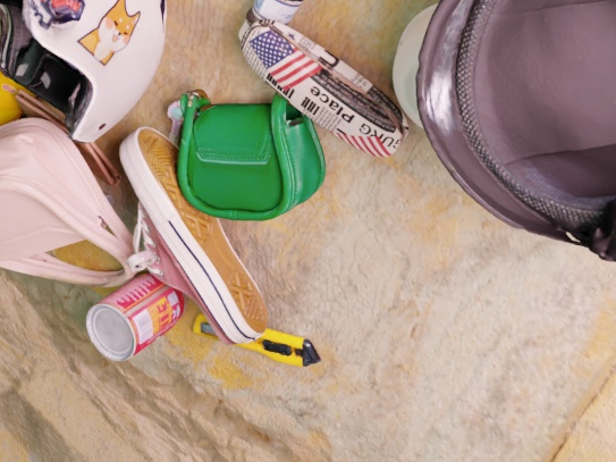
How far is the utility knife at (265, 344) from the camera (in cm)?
106.7
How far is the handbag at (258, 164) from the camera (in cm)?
95.8
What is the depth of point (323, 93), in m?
0.86
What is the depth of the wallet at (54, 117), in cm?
107.3
